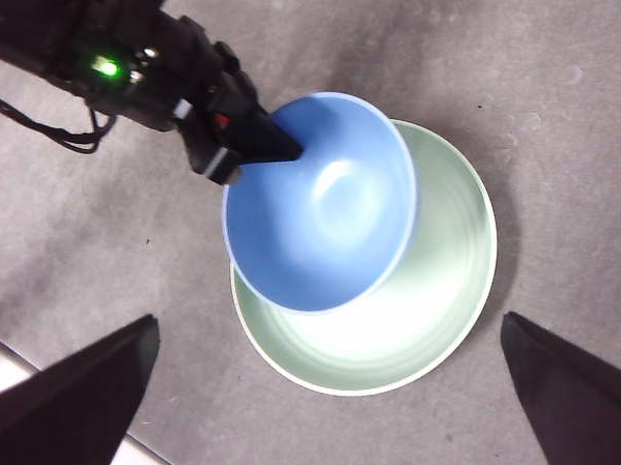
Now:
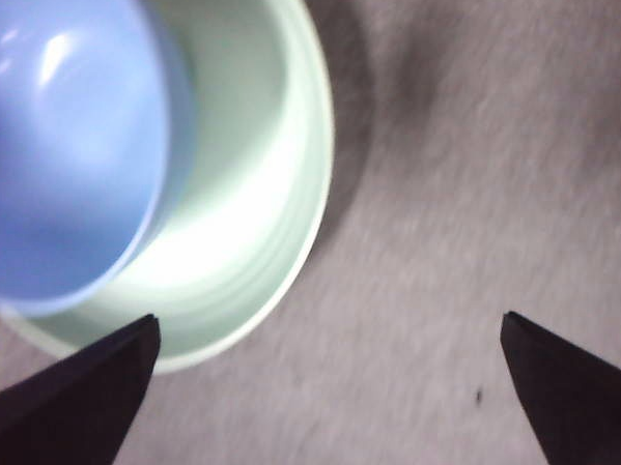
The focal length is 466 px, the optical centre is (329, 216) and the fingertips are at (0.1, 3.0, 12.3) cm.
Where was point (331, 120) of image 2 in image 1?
[495, 250]
